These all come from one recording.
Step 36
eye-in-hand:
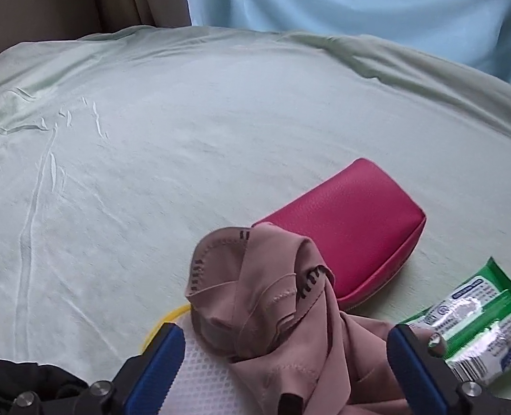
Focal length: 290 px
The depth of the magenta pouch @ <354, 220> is 14.2 centimetres.
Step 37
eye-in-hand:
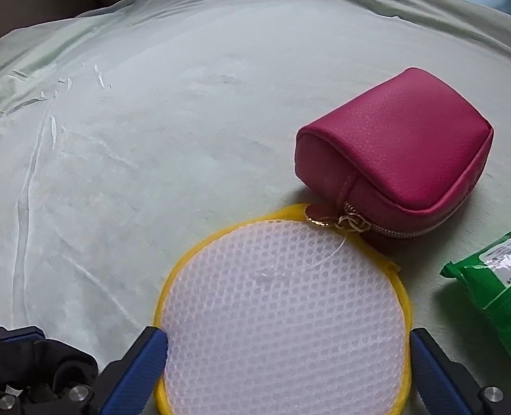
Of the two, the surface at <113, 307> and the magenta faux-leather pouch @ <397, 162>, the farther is the surface at <113, 307>.
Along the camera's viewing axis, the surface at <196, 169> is 16.0 centimetres out.
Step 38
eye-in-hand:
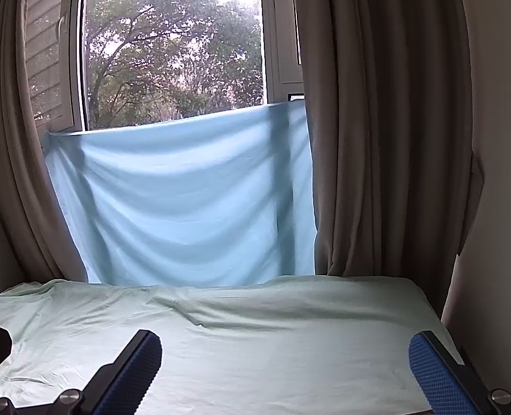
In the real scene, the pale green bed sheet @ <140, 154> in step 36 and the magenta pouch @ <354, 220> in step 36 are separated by 21.4 centimetres, point to point.
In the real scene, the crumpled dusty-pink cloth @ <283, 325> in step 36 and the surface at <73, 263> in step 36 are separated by 17.2 centimetres, point to point.
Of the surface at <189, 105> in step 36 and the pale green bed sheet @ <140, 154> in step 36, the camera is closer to the pale green bed sheet @ <140, 154> in step 36.
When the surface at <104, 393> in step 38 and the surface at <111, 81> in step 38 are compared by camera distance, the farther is the surface at <111, 81> in step 38.
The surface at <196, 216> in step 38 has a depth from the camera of 111.1 centimetres.
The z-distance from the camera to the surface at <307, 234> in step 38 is 106.6 centimetres.
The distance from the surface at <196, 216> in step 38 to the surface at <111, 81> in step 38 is 73.0 centimetres.
